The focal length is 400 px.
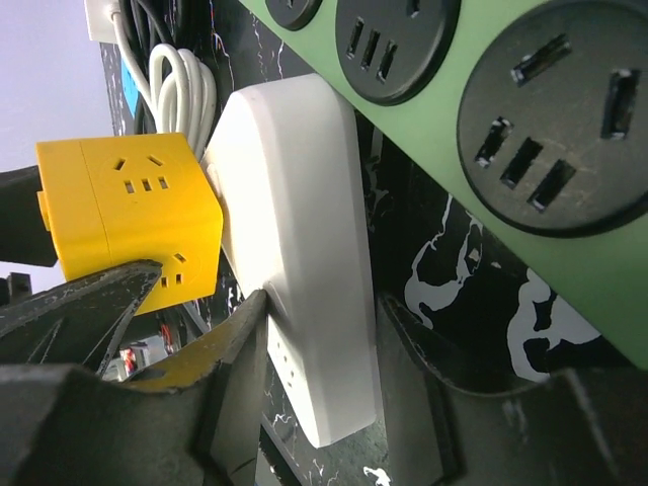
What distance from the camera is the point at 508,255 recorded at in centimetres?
10.6

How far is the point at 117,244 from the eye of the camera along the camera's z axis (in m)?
0.14

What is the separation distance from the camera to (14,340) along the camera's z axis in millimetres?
136

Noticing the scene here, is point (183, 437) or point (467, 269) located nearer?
point (183, 437)

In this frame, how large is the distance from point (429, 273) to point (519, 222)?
64mm

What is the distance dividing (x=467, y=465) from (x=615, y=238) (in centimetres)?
4.1

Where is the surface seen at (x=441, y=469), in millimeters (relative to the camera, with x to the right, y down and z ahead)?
(20, 39, 69)

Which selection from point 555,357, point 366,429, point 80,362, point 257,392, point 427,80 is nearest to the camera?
point 427,80

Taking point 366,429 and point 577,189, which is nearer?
point 577,189

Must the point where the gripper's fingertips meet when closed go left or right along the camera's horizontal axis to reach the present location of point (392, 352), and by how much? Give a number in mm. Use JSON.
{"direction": "right", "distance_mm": 20}

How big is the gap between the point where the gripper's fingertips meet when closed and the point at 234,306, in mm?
177

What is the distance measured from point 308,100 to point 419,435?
0.285 feet

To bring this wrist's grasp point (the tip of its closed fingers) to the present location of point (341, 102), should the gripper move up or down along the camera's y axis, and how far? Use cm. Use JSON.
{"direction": "up", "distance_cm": 6.0}

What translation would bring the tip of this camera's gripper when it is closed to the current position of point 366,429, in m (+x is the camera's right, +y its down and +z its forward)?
(0.019, 0.066, 0.035)

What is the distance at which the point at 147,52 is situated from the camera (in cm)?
26.5

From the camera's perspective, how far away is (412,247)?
0.444 feet

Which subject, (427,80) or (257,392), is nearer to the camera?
(427,80)

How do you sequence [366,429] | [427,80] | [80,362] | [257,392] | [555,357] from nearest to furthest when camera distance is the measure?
[427,80]
[555,357]
[257,392]
[80,362]
[366,429]

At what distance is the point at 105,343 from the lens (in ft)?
0.54

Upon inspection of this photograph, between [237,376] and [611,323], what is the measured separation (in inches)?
3.04

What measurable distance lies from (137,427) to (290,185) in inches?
2.89

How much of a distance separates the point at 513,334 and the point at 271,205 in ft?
0.25

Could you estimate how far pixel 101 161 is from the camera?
0.16m

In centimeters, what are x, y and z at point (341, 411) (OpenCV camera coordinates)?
(0.5, 5.9, 14.3)

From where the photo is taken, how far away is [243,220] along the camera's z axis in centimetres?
14.4

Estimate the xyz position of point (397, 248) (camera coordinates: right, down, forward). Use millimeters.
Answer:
(25, 0, 142)

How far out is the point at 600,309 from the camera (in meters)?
0.06
